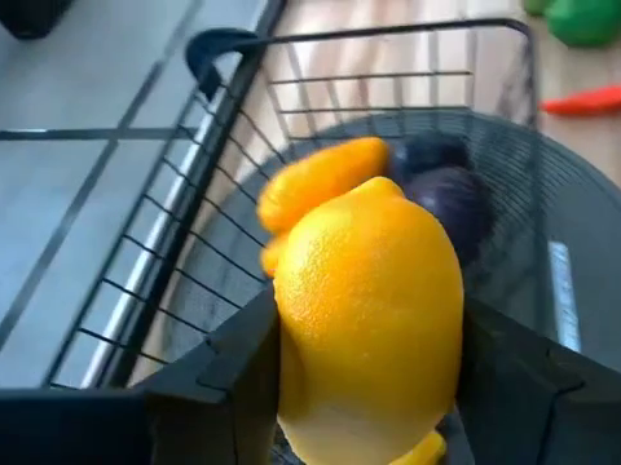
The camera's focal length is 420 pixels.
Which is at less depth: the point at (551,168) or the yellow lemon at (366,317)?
The yellow lemon at (366,317).
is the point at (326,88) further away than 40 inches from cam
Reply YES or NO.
NO.
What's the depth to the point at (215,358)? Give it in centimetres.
Approximately 6.9 centimetres.
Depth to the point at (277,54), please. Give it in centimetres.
Approximately 50.9 centimetres.
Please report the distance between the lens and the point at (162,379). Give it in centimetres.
Approximately 6.3 centimetres.
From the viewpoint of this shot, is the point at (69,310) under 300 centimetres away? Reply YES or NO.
YES.
